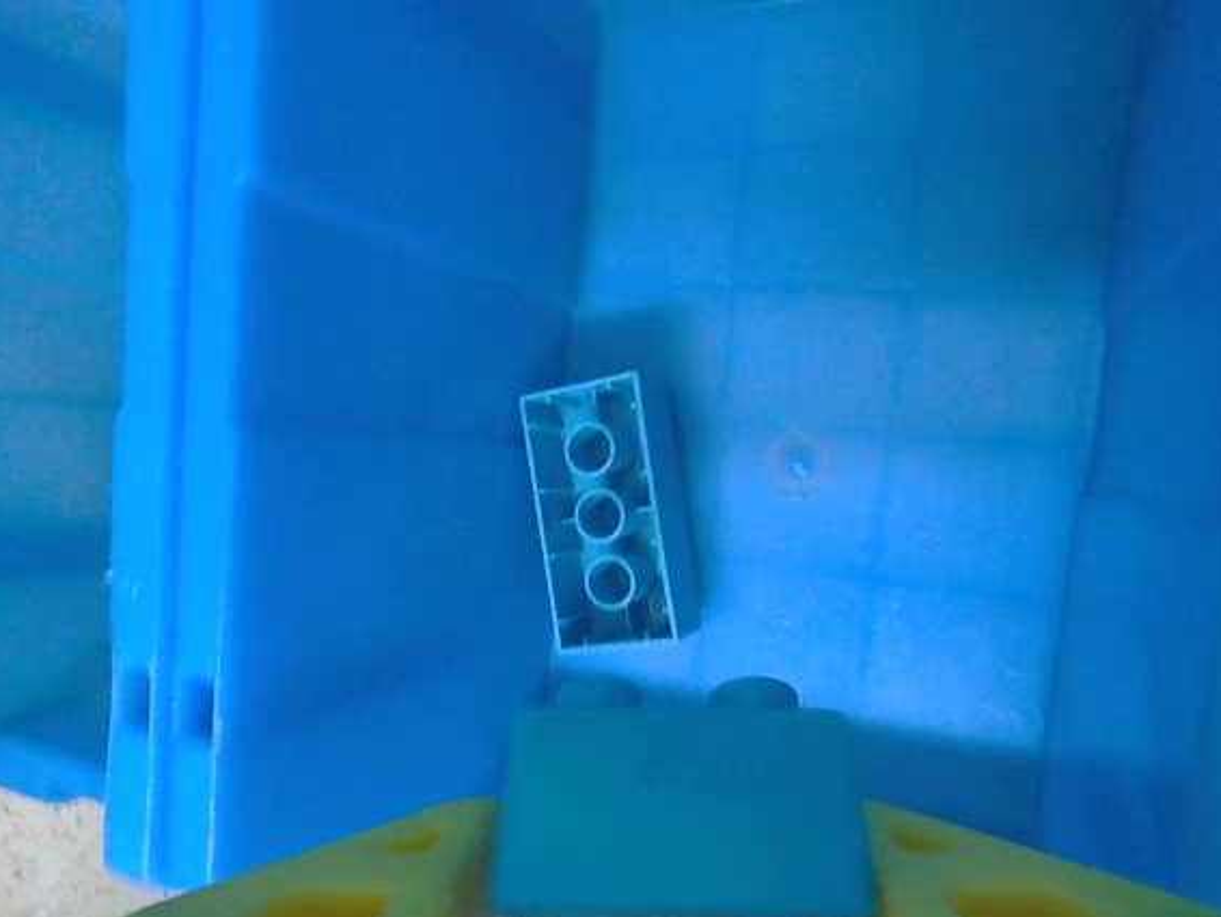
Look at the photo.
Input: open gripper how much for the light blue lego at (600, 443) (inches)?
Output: Approximately 1.4 inches.
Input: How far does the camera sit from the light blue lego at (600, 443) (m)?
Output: 0.207 meters or so.
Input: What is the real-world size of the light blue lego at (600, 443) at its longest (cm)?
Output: 6.2 centimeters.
